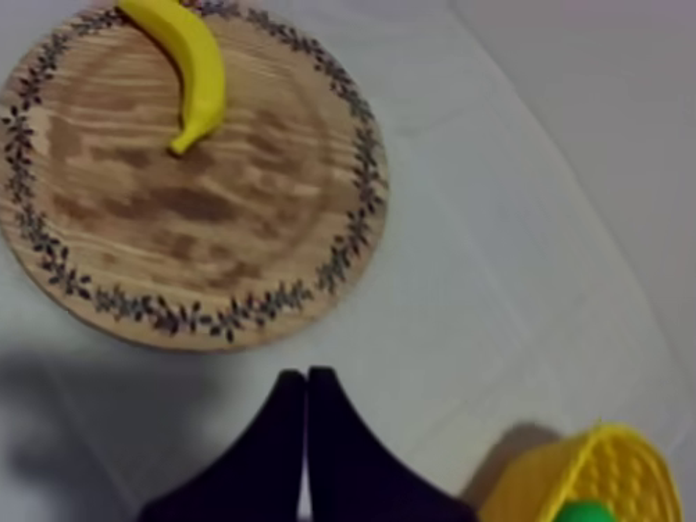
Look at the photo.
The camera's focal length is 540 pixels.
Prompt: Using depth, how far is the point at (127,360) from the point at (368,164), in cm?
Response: about 23.7 centimeters

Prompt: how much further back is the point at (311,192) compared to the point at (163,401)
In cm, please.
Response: about 9.1 centimeters

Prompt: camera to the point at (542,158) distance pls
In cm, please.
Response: about 54.7 centimeters

